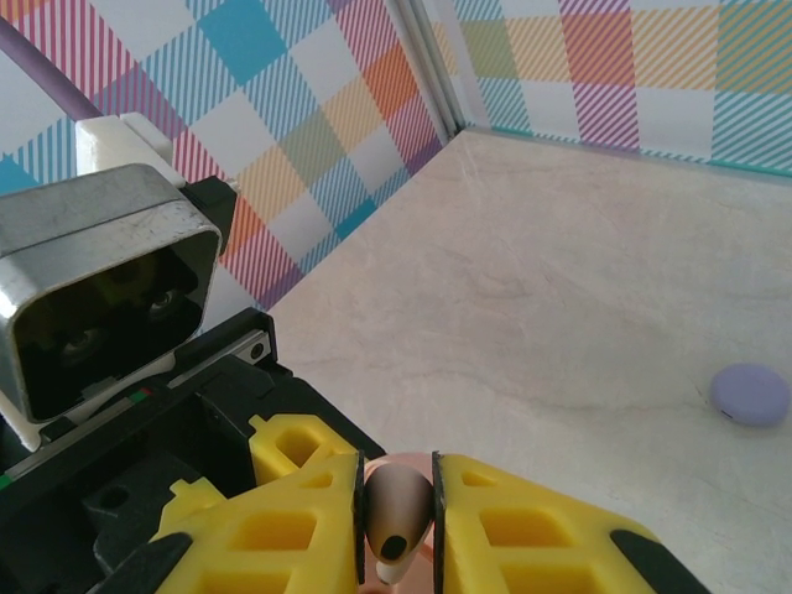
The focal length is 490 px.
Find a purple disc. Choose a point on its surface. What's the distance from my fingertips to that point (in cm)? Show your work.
Where the fingertips would meet: pixel (397, 482), depth ≈ 9.3 cm
Purple disc: pixel (751, 396), depth ≈ 36.6 cm
Forward = object depth − fingertip depth = 36.6 − 9.3 = 27.3 cm
Right of the fingertips ≈ 27.3 cm
Down from the fingertips ≈ 3.9 cm
Distance = √(forward² + right² + down²) = √(27.3² + 27.3² + 3.9²) = 38.8 cm
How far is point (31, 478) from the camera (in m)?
0.108
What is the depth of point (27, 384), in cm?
8.6
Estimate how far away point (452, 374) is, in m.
0.514
